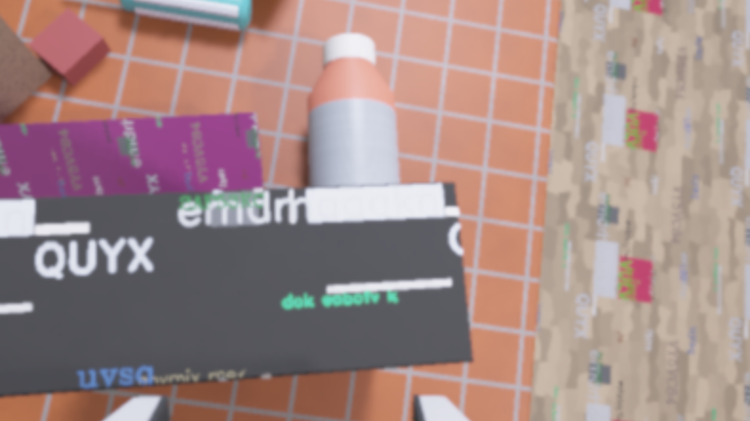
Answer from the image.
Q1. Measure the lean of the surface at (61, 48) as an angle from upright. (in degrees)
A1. 90

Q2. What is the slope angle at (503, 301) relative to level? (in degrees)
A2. 0

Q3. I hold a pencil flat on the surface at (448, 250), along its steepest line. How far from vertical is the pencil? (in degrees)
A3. 90

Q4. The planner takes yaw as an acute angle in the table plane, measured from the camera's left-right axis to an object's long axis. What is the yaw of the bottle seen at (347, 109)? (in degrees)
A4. 87

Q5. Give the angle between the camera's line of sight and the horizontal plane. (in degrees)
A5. 74

